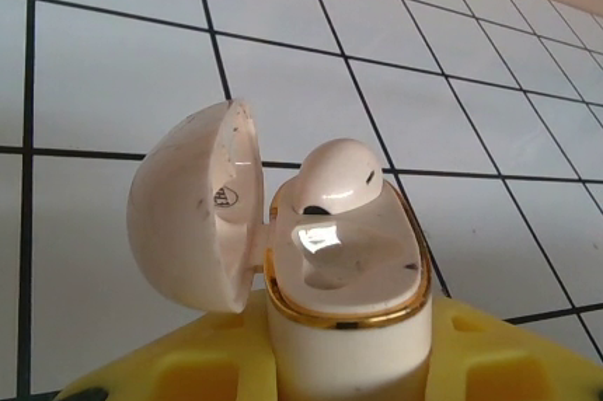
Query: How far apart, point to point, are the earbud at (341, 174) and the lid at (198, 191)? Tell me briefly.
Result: Roughly 0.8 inches.
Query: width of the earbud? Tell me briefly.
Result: It measures about 0.5 inches.
